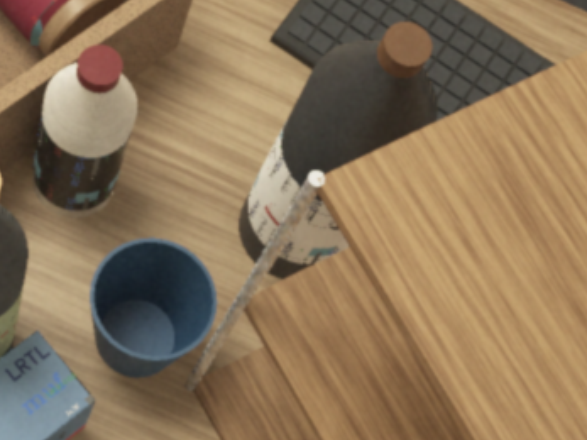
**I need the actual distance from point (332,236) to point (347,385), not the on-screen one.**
0.177 meters

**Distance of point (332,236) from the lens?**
1.101 meters

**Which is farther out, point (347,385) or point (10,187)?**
Point (10,187)

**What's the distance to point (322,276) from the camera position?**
0.972 meters

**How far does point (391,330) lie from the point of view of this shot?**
0.969 meters

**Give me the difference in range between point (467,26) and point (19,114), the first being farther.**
0.203 meters

